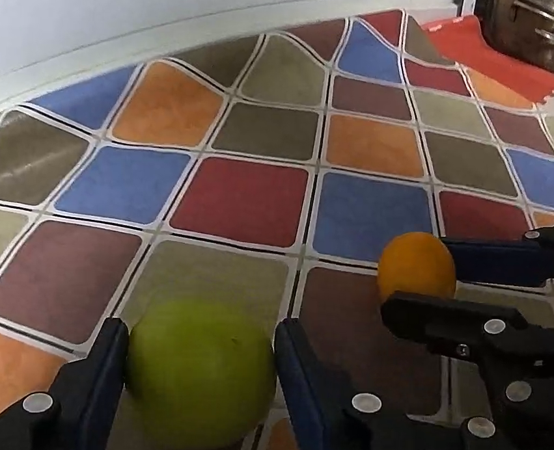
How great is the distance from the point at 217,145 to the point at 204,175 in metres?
0.03

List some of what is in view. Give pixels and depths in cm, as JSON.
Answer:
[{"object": "green fruit", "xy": [200, 373], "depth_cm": 10.0}, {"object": "bench", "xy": [245, 188], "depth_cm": 23.5}]

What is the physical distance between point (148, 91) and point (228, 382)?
23.0 centimetres

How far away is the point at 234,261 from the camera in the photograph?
0.638ft

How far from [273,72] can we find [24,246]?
239mm

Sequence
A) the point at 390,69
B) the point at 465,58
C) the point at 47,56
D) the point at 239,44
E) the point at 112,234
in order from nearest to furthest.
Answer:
the point at 112,234, the point at 47,56, the point at 239,44, the point at 390,69, the point at 465,58

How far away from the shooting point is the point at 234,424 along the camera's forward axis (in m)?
0.10

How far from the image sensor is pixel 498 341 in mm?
99

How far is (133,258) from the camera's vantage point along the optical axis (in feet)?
0.62

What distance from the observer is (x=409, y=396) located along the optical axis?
0.489 ft

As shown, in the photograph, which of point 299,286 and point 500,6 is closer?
point 299,286

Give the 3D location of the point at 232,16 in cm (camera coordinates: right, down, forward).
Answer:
(-3.3, -18.3, 31.6)

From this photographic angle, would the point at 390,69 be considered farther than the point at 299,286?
Yes

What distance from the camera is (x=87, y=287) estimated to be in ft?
0.57

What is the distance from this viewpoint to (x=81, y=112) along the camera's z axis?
0.24 metres

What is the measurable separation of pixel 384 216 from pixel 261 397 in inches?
5.66

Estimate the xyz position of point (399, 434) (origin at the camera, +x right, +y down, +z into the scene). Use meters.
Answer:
(0.026, 0.041, 0.069)

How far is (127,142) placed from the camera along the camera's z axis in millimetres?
265
